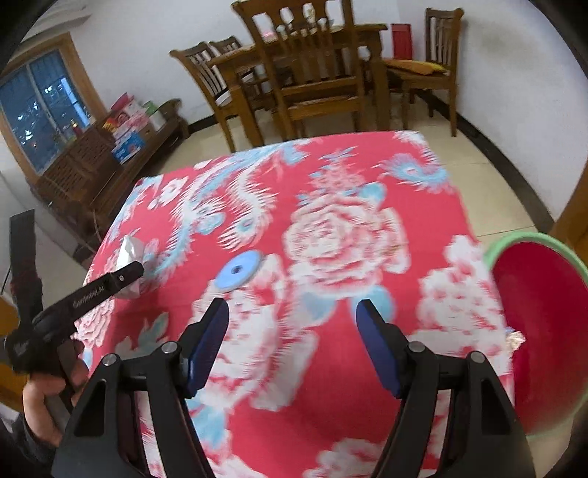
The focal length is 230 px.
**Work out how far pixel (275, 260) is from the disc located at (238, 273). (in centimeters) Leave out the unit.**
3.6

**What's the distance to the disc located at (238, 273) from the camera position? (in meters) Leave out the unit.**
0.203

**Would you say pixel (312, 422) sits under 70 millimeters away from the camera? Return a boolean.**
false

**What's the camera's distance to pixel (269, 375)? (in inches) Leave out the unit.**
5.6

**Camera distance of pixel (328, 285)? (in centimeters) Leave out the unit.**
17.6

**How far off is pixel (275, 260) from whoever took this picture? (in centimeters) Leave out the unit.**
20.4

